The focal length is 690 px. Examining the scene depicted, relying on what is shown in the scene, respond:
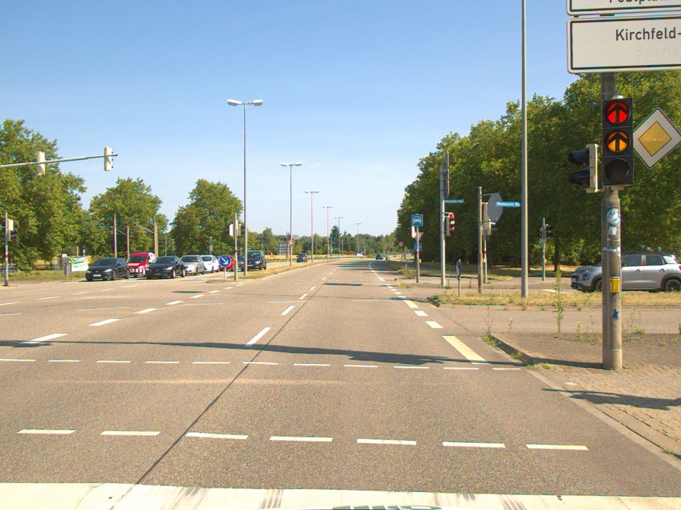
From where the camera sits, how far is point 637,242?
1904 inches

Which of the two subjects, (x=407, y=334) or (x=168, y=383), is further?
(x=407, y=334)

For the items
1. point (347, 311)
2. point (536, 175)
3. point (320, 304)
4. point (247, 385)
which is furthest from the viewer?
point (536, 175)

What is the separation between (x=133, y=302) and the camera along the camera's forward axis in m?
21.2

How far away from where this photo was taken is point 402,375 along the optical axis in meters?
8.72

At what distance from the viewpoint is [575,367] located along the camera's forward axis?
940 centimetres

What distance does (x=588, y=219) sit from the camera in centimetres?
4667

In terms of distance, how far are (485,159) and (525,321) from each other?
52837mm

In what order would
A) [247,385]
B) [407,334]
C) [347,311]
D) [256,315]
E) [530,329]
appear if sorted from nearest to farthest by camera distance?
[247,385] → [407,334] → [530,329] → [256,315] → [347,311]

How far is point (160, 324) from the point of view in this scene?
14.9m

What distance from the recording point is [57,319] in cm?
1581

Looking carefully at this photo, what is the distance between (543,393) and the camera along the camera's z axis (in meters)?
7.67

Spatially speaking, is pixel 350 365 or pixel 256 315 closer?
pixel 350 365

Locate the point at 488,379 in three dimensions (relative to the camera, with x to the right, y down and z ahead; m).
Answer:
(1.85, 1.49, 8.57)

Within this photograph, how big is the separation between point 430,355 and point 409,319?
236 inches

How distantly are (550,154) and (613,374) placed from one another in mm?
41704

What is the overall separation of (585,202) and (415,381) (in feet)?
142

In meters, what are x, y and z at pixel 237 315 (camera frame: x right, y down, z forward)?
(-2.56, 1.44, 17.19)

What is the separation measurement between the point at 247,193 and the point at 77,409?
3590cm

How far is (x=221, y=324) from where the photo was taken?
48.7ft

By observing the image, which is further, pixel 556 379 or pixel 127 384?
pixel 556 379

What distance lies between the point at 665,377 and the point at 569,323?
6806 mm

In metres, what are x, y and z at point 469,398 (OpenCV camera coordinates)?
(1.40, 1.48, 7.45)
